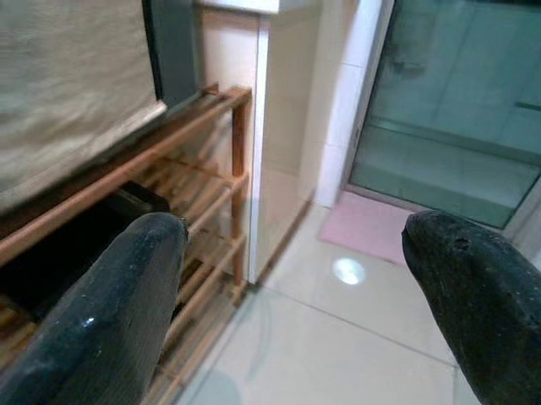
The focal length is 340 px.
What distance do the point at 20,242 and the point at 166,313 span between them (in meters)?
0.29

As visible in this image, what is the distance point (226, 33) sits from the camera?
565 mm

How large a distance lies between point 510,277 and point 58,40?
35.1 cm

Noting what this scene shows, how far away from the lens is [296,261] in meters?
1.08

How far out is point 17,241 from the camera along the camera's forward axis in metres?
0.29

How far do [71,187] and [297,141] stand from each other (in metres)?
0.60

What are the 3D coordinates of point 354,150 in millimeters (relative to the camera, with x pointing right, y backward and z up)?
(298, -1233, 175)

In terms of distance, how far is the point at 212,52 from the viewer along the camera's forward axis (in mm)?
590

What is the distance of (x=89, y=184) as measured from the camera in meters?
0.36

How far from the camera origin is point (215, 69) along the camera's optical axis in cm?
60.6

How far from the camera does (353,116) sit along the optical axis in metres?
1.06

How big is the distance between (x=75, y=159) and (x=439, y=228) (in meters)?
0.35

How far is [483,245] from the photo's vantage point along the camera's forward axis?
70mm

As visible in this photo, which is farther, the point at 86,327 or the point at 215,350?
the point at 215,350

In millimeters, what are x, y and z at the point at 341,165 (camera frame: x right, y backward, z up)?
(237, -1157, 113)

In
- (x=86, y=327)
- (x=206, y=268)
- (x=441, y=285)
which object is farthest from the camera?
(x=206, y=268)

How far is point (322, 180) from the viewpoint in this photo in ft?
3.96

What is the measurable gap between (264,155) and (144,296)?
64.2cm

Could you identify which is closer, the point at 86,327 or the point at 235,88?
the point at 86,327

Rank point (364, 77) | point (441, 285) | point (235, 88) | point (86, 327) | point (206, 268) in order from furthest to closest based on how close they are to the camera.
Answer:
point (364, 77) > point (206, 268) > point (235, 88) > point (441, 285) > point (86, 327)

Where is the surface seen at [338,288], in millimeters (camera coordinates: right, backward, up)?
(196, -1009, -264)

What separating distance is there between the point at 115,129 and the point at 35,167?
0.301 ft

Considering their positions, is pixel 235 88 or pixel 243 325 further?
pixel 243 325
